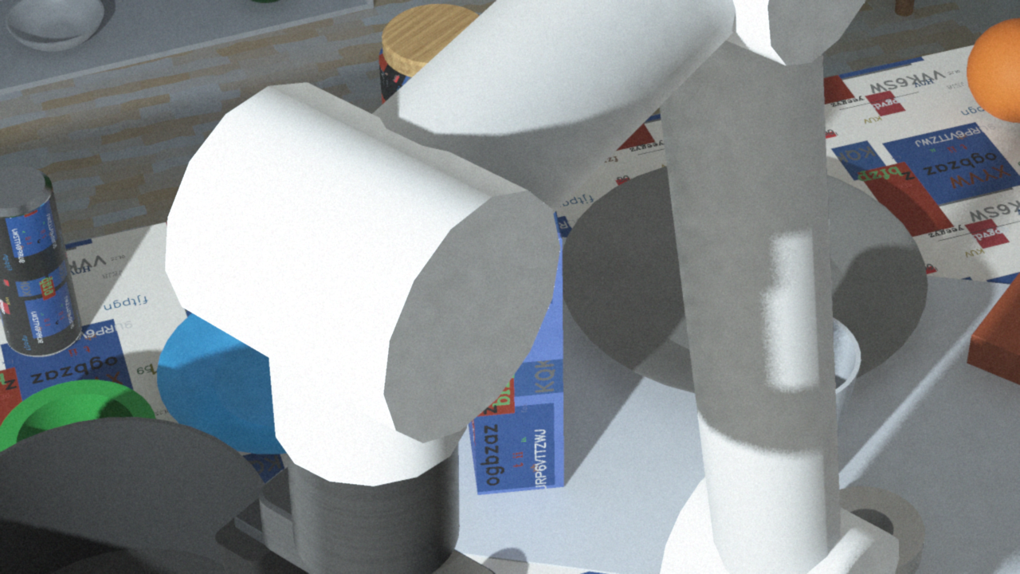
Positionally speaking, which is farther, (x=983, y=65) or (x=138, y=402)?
(x=983, y=65)

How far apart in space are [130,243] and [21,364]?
0.464 ft

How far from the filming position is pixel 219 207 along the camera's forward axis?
2.170 feet

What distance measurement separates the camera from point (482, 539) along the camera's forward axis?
1334 millimetres

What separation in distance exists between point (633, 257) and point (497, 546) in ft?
0.940

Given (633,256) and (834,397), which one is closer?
(834,397)

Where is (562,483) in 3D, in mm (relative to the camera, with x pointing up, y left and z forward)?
(-127, -34, 1362)

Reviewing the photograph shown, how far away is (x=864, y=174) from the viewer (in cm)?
160.4

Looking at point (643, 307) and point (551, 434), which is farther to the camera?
point (643, 307)

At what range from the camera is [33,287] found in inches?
56.10

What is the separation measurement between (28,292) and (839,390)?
550 millimetres

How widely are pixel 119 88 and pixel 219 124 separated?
2.524 meters

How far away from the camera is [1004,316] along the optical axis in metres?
1.438

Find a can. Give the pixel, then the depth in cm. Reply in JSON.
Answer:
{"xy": [34, 267], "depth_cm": 141.5}

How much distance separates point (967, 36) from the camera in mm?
3188

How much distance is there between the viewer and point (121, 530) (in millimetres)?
1319

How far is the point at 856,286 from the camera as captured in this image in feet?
4.908

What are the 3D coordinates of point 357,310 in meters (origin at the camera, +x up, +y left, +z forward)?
(-0.007, 0.046, 0.633)
